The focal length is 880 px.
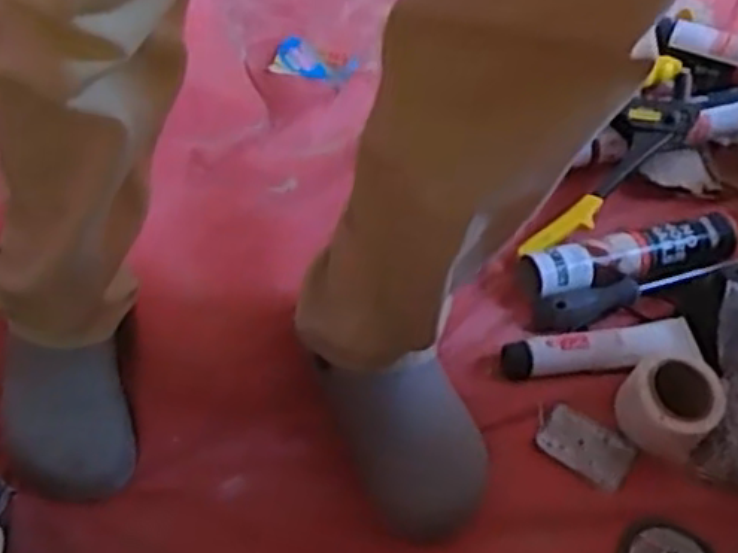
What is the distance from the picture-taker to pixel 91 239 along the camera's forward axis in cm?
59.3

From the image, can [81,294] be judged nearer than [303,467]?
Yes

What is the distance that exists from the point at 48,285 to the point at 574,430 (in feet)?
1.51

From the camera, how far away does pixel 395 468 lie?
27.37 inches

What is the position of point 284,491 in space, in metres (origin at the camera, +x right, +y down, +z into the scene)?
(-0.070, 0.179, 0.721)

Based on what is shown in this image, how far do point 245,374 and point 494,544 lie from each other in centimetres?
26.0

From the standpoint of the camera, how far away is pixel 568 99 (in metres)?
0.52

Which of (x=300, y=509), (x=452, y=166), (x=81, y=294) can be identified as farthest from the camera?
(x=300, y=509)

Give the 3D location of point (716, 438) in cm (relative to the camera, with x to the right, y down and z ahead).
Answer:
(28.9, 13.9, 77.8)

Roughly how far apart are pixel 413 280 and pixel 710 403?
0.31 meters

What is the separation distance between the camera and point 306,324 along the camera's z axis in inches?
28.93

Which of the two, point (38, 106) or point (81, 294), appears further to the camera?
point (81, 294)

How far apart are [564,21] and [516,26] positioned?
0.02 meters

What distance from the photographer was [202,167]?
0.94 meters

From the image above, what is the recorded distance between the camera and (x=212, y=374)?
785 mm

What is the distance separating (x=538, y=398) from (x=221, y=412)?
0.28 meters

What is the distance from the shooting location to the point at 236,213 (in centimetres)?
92.1

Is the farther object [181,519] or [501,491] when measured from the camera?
[501,491]

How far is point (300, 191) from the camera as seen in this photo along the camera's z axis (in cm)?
96.9

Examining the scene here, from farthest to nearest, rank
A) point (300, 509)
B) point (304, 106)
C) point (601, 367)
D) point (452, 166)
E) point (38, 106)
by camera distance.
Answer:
point (304, 106), point (601, 367), point (300, 509), point (452, 166), point (38, 106)

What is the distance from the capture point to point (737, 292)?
0.83 metres

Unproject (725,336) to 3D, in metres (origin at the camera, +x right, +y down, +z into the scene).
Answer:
(0.306, 0.055, 0.815)

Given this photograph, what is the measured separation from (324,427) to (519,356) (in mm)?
190
